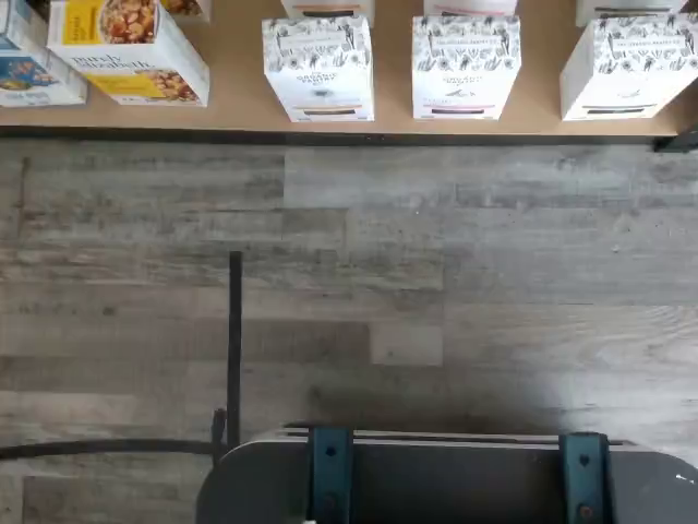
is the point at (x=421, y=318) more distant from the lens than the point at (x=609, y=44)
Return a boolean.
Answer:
true
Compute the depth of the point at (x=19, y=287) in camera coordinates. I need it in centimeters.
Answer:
103.1
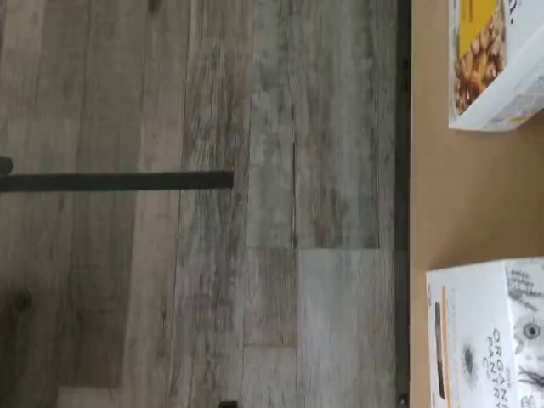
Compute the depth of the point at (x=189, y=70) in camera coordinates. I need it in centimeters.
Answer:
55.6
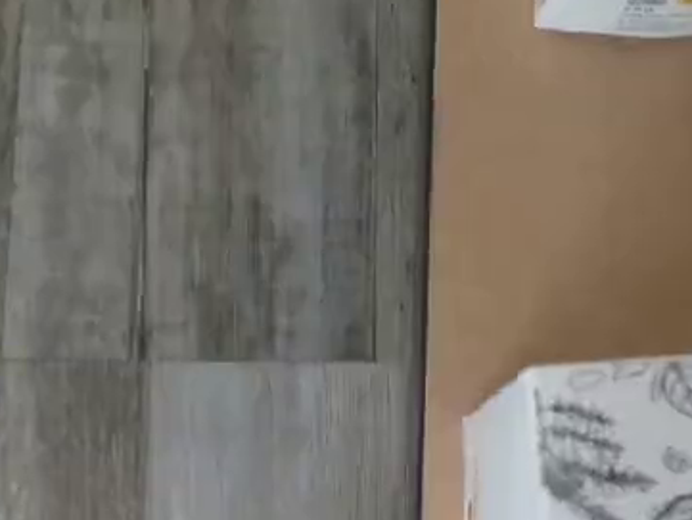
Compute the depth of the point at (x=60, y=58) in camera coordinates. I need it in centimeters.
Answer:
45.2
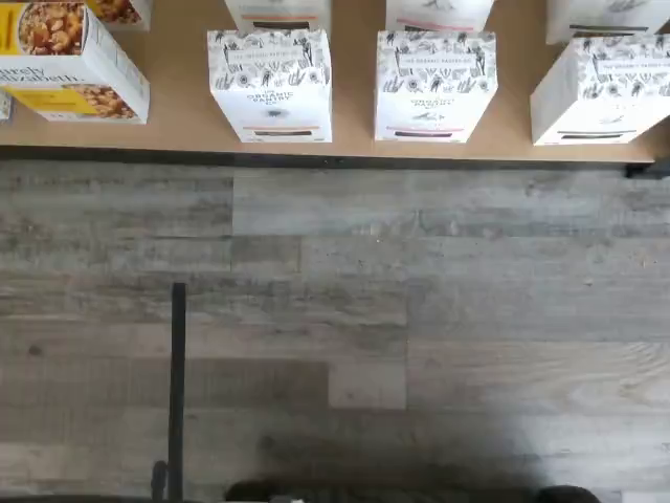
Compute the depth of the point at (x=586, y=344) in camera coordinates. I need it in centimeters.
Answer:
85.6
